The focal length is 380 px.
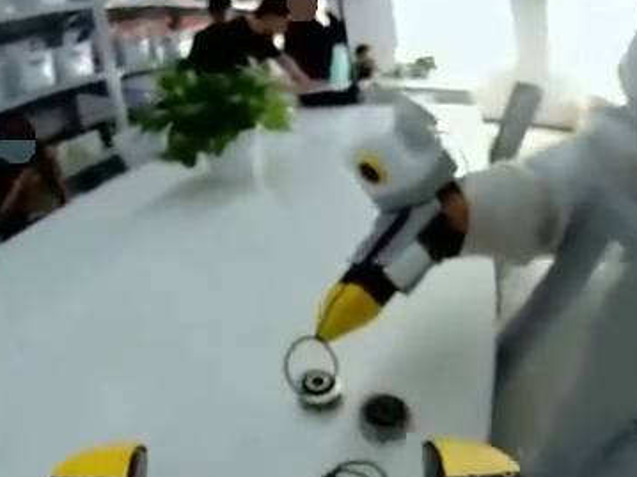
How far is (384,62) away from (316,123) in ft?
12.593

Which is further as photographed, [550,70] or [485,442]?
[550,70]

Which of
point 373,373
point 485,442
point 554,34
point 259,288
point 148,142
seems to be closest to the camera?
point 485,442

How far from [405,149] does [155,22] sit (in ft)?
11.308

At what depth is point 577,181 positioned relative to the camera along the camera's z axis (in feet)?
0.916

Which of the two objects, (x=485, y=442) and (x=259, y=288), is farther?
(x=259, y=288)

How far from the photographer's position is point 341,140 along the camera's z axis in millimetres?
1188

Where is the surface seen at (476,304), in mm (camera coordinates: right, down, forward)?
(188, 73, 413)

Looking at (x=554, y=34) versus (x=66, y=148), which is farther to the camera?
(x=554, y=34)

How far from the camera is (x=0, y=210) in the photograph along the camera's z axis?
1.333 meters

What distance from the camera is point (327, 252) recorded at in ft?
1.824

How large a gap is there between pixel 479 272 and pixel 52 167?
203.0 centimetres

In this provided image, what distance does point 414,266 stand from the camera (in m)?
0.266

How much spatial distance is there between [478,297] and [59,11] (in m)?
2.553

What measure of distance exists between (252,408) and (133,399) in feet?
0.419

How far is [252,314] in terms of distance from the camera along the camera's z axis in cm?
43.8

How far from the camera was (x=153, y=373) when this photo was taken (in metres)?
0.355

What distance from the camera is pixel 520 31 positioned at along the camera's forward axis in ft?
12.462

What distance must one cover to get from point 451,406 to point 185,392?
25.1 cm

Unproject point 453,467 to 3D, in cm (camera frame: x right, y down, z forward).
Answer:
(3.8, 5.9, 8.2)

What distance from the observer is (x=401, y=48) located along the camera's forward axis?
456.5 centimetres

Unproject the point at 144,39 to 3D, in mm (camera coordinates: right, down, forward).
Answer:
(-1223, -1503, 2293)

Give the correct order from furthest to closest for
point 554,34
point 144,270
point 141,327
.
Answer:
point 554,34 > point 144,270 > point 141,327
